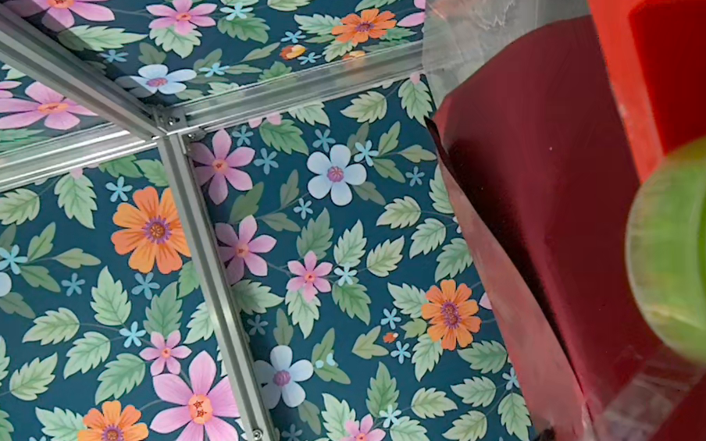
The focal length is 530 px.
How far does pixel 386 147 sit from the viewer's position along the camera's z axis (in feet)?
2.80

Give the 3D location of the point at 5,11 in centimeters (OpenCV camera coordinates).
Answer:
(-28.1, -16.5, 56.5)

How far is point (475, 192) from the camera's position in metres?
0.19

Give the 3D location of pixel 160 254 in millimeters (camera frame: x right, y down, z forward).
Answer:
(-260, 49, 868)

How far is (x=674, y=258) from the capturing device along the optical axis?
64 millimetres

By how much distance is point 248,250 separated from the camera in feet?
2.82

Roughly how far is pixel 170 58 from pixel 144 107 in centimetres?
11.8

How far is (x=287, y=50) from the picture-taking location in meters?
0.76

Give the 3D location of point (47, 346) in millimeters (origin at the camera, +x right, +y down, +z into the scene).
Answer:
(-400, 168, 868)

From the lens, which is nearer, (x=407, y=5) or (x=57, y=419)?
(x=407, y=5)

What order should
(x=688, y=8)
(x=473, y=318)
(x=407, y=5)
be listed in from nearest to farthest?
(x=688, y=8), (x=407, y=5), (x=473, y=318)

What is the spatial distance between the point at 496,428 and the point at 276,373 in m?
0.35

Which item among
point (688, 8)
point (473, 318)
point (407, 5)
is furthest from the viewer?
point (473, 318)

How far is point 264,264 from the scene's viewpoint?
85.6cm

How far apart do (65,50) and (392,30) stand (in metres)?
0.37

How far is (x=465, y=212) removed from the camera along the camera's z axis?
20.7cm

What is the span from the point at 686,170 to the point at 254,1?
0.63 metres

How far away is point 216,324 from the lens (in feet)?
2.71

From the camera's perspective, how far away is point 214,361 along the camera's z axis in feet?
2.77

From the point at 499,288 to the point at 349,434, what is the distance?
26.22 inches

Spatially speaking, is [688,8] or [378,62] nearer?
[688,8]

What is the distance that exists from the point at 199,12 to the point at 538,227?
562 mm
